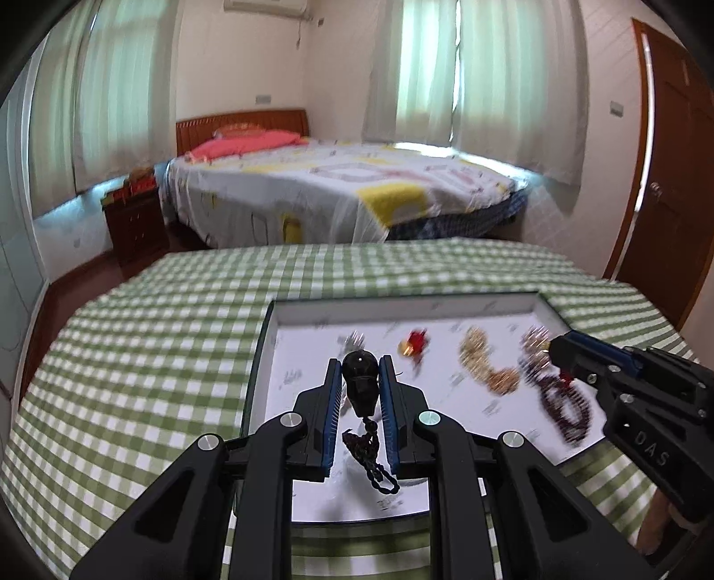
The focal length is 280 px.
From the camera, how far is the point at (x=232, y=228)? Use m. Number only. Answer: 0.935
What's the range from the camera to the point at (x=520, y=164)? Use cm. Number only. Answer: 128.3
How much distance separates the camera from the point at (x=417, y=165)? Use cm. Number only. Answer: 101.7
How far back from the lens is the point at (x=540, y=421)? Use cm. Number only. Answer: 18.9
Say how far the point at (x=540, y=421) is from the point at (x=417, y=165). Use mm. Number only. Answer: 1062
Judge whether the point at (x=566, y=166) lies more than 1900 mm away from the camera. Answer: nope
